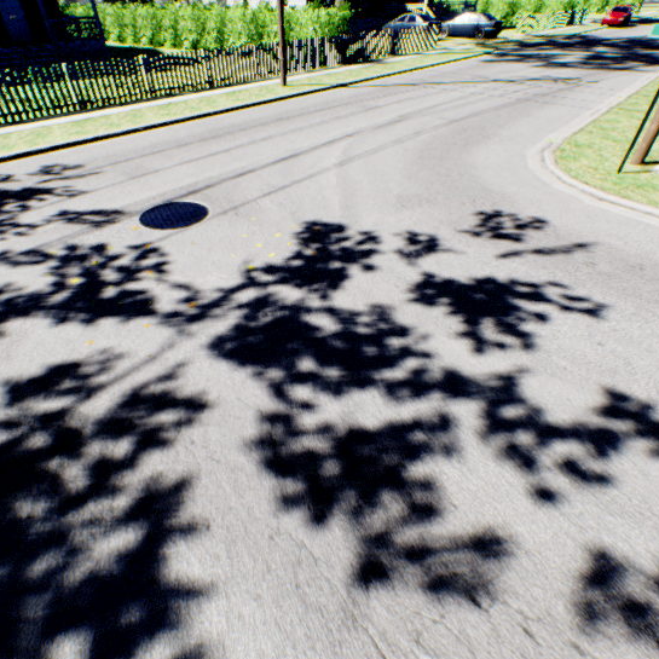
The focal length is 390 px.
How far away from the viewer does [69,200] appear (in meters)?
6.70

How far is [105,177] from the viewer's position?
759 cm

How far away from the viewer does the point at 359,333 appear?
4.19 m

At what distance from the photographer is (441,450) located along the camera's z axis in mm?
3179

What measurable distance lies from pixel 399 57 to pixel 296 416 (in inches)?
967

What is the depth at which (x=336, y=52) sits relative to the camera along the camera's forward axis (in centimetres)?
1877

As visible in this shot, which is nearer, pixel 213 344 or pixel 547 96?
pixel 213 344

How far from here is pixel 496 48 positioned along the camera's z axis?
25213mm

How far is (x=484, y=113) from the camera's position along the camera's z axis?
1193cm

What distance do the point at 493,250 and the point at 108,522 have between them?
17.8 feet

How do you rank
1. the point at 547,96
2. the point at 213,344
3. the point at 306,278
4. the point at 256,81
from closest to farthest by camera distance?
the point at 213,344 → the point at 306,278 → the point at 547,96 → the point at 256,81

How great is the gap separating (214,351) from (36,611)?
2.28m

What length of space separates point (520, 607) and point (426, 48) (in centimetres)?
2940

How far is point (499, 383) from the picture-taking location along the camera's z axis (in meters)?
3.72

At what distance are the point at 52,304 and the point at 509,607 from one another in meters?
5.19

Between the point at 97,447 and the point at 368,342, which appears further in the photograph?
the point at 368,342

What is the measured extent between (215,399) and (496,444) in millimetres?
2398

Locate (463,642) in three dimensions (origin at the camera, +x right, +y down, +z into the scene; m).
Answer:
(0.75, 1.76, 2.28)

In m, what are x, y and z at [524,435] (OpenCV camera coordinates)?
(1.59, 0.87, 3.31)

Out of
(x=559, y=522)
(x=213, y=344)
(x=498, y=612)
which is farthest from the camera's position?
(x=213, y=344)

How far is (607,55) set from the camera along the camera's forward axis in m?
22.7

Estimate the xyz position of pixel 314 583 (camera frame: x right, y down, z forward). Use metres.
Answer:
(-0.10, 1.57, 2.44)

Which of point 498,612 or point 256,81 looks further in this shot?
point 256,81
